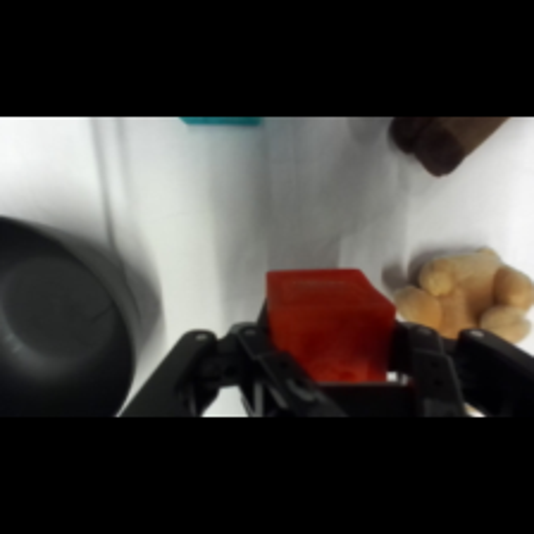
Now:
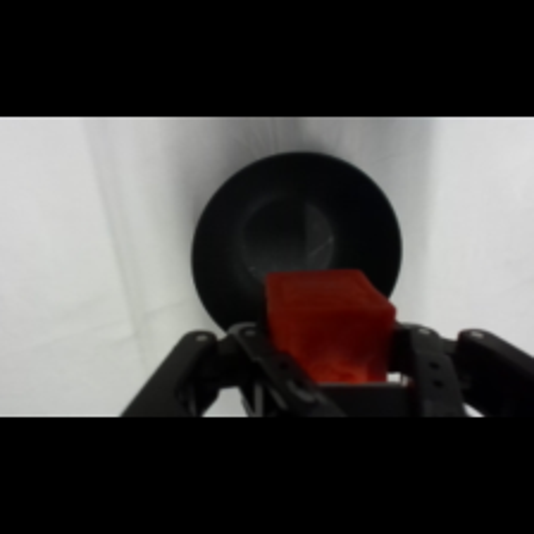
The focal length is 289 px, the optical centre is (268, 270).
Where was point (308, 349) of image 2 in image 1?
moved
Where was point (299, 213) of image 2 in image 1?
[70, 273]
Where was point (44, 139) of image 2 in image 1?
out of view
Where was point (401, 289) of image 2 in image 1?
hidden
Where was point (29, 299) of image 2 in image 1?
out of view
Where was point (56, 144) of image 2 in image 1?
out of view
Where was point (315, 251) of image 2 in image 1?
[96, 318]
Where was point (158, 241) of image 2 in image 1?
out of view
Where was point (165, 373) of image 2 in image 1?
on the gripper
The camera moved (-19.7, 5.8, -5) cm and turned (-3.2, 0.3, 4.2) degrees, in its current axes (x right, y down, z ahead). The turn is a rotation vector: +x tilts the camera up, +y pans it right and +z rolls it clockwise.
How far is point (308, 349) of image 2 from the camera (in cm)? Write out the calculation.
In image 1: it moved, so can't triangulate
Estimated depth ≈ 12.1 cm
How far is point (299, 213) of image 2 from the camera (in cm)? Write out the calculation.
In image 1: (70, 273)
Lens distortion: small
Without the rotation = (70, 273) rotated by (3.2, -0.3, -4.2) degrees = (68, 271)
Disparity in x = 68 - 299 = -231 px
Pixels from centre = 68 - 268 = -200 px
Depth = (focal length * move right - pixels from centre * move ahead) / disparity = (289 * (-19.7) - (-200) * (-5)) / (-231) = (-5693.3 - 1000) / (-231) = -6693.3 / (-231) = 29.0 cm
